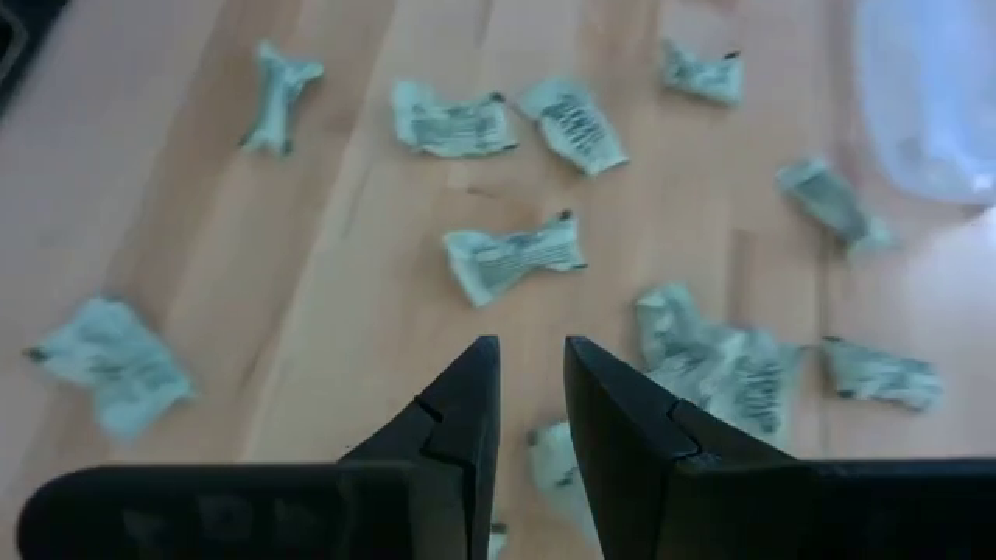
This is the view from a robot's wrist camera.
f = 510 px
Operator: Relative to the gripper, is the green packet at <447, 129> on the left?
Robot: yes
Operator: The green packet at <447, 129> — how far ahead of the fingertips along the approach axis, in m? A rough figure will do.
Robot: Counting only the direction the gripper points, the green packet at <447, 129> is ahead of the jaw tips by 0.14 m.
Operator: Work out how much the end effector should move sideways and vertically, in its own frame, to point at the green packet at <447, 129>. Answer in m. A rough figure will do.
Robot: In gripper coordinates, pointing the fingers straight at the green packet at <447, 129> calls for a shift of 0.03 m left and 0.04 m up.
